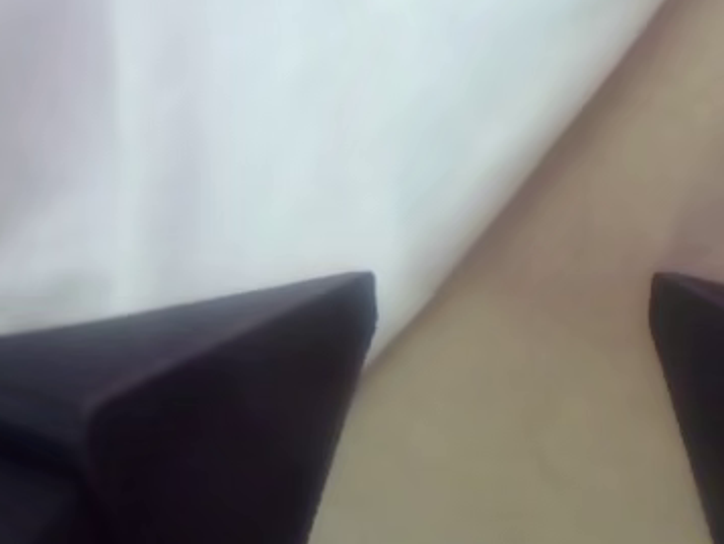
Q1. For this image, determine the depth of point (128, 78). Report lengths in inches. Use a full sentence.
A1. Measured from the camera, point (128, 78) is 6.1 in away.

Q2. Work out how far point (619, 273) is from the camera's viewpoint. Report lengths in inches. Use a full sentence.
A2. Point (619, 273) is at a depth of 4.6 in.

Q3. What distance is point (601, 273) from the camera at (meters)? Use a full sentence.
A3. The range from the camera to point (601, 273) is 0.119 m.

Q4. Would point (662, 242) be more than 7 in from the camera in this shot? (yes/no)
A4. No.

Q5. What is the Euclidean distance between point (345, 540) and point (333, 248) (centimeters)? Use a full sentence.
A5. From point (345, 540) to point (333, 248) it is 9.5 cm.

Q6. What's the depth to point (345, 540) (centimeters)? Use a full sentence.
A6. The z-distance from the camera to point (345, 540) is 19.2 cm.

